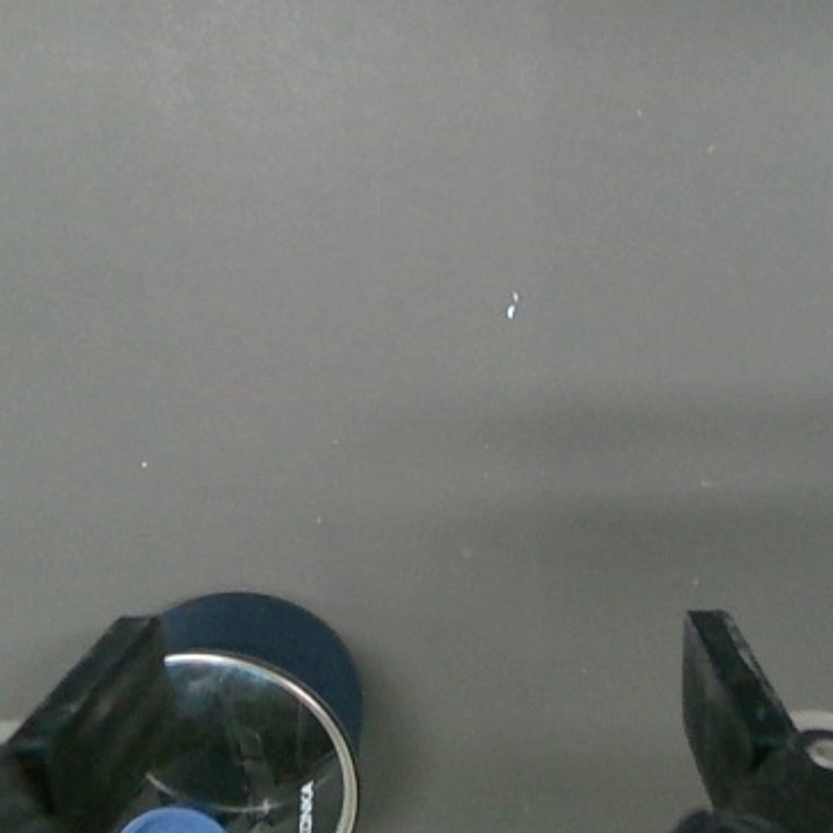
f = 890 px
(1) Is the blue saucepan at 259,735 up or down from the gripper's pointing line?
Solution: It's down.
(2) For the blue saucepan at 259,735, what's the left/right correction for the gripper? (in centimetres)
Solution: Close to 11.1 centimetres to the left.
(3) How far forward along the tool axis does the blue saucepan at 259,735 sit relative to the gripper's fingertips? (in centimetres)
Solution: 29.6 centimetres or so.
